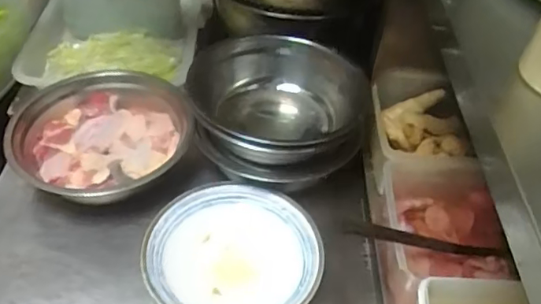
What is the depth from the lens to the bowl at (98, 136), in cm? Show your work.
Edge pixels: (3, 136), (191, 136)
Actual size across the view ≈ 25.2 cm
Size in the image = 191 - 3 = 188 px
Focal length ≈ 550 px
Depth = focal length * actual size / size in the image = 550 * 25.2 / 188 = 73.7 cm
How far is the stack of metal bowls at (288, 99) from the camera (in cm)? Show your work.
Edge pixels: (186, 88), (369, 88)
Actual size across the view ≈ 24.9 cm
Size in the image = 369 - 186 = 183 px
Depth = focal length * actual size / size in the image = 550 * 24.9 / 183 = 74.8 cm
